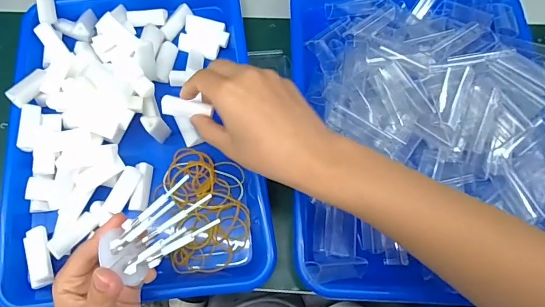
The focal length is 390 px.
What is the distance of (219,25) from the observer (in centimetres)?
42.4

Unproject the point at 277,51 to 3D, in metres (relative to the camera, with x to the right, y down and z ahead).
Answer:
(0.004, -0.113, 0.431)

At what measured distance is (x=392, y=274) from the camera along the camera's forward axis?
37.4cm

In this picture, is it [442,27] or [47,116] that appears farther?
[442,27]

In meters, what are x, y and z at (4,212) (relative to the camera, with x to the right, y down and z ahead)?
(-0.249, 0.055, 0.338)

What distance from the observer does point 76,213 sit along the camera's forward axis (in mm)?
344

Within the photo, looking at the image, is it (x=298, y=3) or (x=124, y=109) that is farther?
(x=298, y=3)

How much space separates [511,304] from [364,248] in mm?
111

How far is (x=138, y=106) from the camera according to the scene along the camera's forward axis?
37.1 cm

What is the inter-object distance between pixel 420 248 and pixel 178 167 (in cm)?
22.4

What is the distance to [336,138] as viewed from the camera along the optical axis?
0.948 ft

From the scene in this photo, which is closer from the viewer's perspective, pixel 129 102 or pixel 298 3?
pixel 129 102

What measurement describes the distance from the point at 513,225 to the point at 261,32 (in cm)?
30.5

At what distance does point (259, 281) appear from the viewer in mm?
348

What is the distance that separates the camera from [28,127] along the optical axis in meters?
0.36

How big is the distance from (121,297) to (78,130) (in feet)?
0.54

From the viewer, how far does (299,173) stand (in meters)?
0.28

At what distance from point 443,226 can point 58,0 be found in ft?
1.47

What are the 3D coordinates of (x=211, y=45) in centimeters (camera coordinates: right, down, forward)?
(-6.8, -12.0, 42.3)

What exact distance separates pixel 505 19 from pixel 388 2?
4.94 inches

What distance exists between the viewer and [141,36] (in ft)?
1.33
